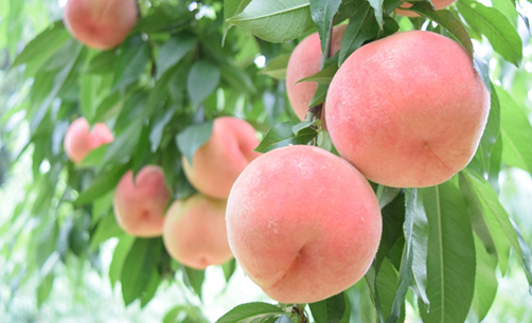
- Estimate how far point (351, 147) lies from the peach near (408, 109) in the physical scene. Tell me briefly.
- ~0.036 meters
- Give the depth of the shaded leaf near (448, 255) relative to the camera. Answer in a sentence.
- I'd say 0.490 meters.
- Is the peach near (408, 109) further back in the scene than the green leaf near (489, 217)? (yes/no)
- No.
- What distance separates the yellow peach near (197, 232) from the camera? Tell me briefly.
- About 0.698 meters from the camera.
